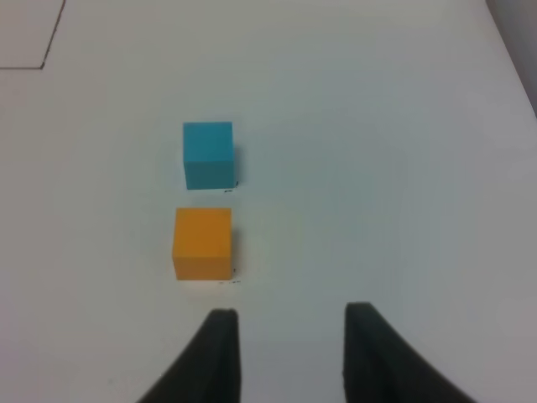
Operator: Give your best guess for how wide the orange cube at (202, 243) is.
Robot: Probably around 41mm.
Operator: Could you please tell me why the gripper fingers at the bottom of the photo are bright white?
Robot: They're actually black, not white.
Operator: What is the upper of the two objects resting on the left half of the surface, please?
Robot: It is a teal blue cube.
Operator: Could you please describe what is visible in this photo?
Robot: Two cubes, one teal blue and one orange, sit on a plain, pale surface, with the blue one above the orange one in the picture. Two dark gripper fingers reach in from the bottom edge, and the rest of the surface is mostly empty.
